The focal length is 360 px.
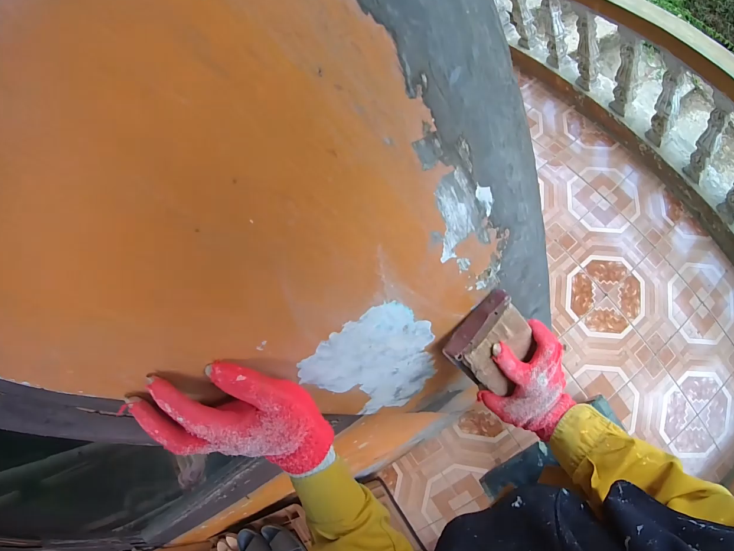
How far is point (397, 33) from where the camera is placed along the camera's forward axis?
0.13 m

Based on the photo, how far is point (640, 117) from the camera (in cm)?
117.3

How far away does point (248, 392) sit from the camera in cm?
22.7

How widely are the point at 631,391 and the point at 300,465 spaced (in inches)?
48.59

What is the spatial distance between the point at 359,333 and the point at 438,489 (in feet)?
3.87

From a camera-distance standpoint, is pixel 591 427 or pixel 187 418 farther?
pixel 591 427

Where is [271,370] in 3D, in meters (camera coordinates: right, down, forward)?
(-0.075, 0.073, 0.270)

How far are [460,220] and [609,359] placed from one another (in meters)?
1.17

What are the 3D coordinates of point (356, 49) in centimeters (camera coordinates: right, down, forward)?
(-0.6, -9.5, 13.1)

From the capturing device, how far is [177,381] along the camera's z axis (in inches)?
8.33

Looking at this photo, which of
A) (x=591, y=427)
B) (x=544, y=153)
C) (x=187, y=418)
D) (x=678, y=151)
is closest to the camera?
(x=187, y=418)

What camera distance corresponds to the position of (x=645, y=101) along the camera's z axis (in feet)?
6.05

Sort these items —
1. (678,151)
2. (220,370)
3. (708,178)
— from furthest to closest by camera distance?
(678,151) > (708,178) > (220,370)

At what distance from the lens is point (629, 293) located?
3.580 ft

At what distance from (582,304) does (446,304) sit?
1082 mm

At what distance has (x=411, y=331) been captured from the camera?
1.175 feet

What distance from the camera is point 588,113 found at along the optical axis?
1.38m

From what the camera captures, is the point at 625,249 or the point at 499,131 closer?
the point at 499,131

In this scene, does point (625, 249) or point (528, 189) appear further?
point (625, 249)

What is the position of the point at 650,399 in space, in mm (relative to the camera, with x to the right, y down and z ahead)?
(1000, 428, 936)

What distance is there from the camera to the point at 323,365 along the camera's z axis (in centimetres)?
31.2

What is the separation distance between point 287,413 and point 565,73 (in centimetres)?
190.9

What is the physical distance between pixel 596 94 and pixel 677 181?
1.829 ft
